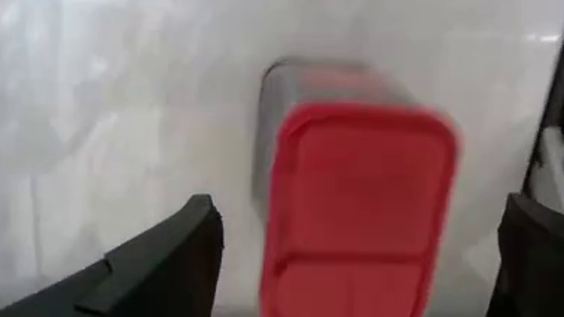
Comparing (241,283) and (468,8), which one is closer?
(468,8)

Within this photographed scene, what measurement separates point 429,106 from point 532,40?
0.053m

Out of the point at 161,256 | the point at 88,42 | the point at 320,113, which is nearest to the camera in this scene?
the point at 161,256

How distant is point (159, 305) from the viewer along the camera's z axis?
0.075 metres

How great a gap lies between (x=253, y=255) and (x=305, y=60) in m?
0.093

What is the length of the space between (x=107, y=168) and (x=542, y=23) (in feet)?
0.637

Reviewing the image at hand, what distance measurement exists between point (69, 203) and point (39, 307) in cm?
15.6

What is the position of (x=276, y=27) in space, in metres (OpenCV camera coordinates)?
(-0.002, -0.051, 0.188)

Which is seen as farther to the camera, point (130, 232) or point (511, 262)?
point (130, 232)

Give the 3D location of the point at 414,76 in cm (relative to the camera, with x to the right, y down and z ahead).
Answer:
(5.7, -3.5, 20.1)

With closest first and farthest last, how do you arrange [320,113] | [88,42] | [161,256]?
[161,256]
[320,113]
[88,42]

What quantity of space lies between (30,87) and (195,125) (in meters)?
0.063

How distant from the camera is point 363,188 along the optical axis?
12.5 centimetres

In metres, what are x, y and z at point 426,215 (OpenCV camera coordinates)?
(0.040, 0.015, 0.130)

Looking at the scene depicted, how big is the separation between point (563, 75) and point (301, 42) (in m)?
0.121

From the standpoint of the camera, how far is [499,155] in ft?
0.722

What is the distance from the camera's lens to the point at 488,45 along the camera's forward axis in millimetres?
199

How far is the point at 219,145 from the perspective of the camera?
0.671ft

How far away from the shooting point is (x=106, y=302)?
6.4cm

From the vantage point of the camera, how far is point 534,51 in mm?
203

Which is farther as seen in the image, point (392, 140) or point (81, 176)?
point (81, 176)

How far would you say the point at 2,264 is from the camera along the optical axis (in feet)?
0.703

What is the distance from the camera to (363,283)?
136mm
